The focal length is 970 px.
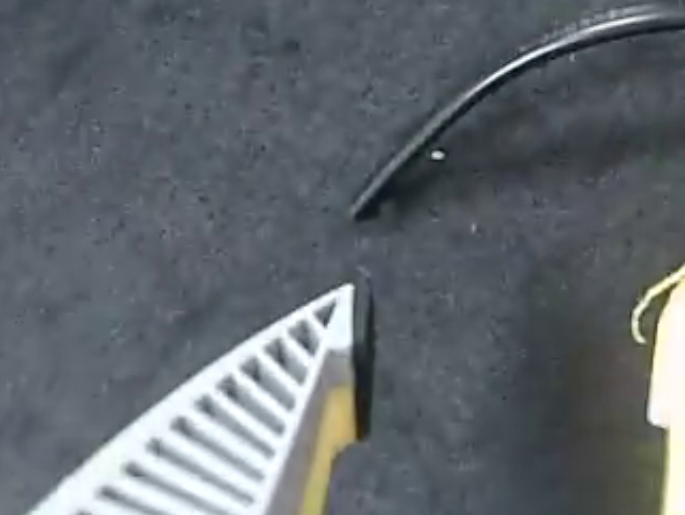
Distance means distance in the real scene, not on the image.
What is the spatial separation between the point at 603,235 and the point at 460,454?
0.040 meters

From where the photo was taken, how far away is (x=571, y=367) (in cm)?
14.9

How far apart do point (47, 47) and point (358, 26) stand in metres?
0.061

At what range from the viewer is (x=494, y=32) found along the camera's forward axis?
16.1cm

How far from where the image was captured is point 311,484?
0.107 meters

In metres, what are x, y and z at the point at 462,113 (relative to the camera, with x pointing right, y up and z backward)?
(0.019, 0.023, -0.155)

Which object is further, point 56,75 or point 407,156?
point 56,75

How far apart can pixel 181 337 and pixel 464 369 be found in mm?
48

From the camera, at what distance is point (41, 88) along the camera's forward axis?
184mm

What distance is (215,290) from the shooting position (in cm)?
16.7

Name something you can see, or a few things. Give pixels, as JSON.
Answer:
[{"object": "black wire", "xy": [454, 115]}]

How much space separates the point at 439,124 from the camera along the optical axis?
6.07 inches

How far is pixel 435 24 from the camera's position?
0.165 metres

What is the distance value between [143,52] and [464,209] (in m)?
0.068

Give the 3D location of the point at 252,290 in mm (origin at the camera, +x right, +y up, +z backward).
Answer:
(-15, -5, -165)

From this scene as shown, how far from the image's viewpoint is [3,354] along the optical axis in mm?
175

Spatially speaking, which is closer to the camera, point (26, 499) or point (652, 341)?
point (652, 341)
